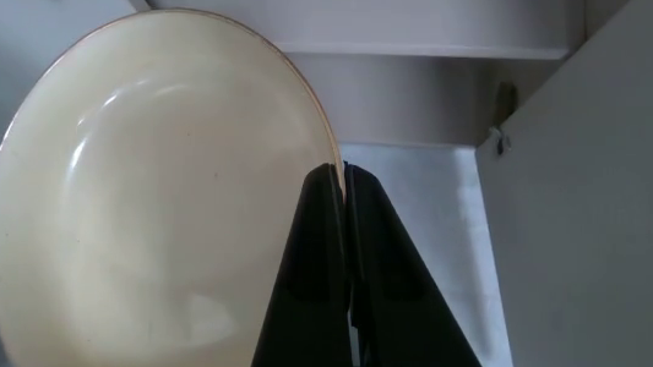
Checking: how far is point [592, 146] from my camera right now?
Answer:
Around 40.0 centimeters.
Estimate depth: point [558, 20].
Answer:
39.8 centimeters or so.
Who's farther from the camera here, point [591, 26] or point [425, 111]?
Answer:
Farther: point [425, 111]
Let me know the depth of point [610, 308].
Answer:
Maybe 39.5 centimeters.
